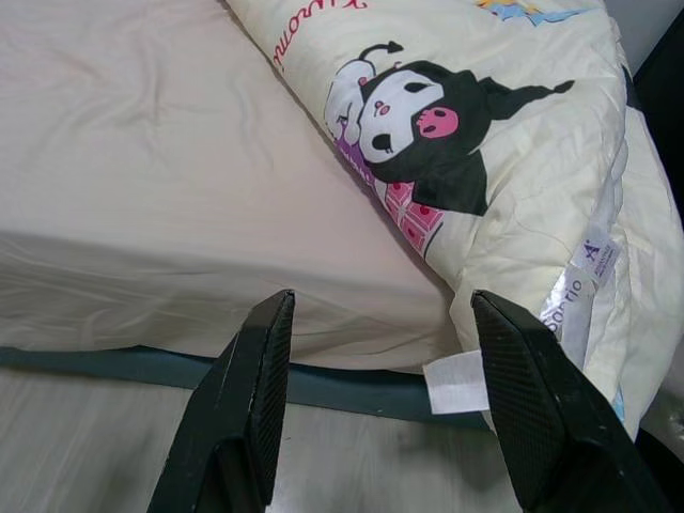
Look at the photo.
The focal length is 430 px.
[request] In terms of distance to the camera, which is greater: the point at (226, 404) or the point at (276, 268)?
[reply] The point at (276, 268)
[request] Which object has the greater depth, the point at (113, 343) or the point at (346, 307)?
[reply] The point at (113, 343)
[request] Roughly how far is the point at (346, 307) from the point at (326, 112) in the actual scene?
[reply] 8.2 inches
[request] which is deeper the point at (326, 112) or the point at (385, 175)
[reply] The point at (326, 112)
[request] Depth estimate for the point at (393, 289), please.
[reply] 16.3 inches
